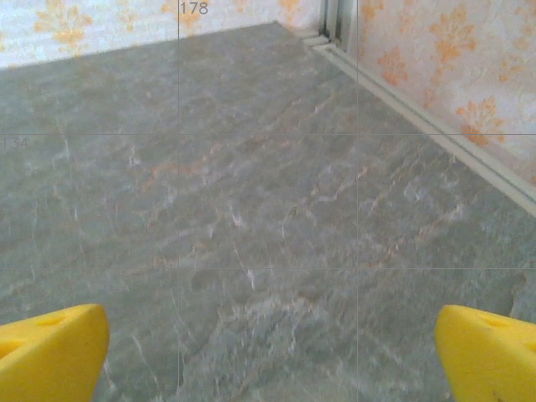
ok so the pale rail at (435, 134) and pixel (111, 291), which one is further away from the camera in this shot The pale rail at (435, 134)
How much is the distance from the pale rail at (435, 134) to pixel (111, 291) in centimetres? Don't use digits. Twenty-five centimetres
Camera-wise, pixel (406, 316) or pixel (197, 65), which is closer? Pixel (406, 316)
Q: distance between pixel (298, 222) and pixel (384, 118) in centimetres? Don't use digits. Fourteen centimetres
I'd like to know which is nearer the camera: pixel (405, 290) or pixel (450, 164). Pixel (405, 290)
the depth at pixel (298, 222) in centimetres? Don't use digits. Twenty centimetres
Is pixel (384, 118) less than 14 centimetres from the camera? No
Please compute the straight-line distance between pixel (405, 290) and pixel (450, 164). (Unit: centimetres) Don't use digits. Eleven centimetres
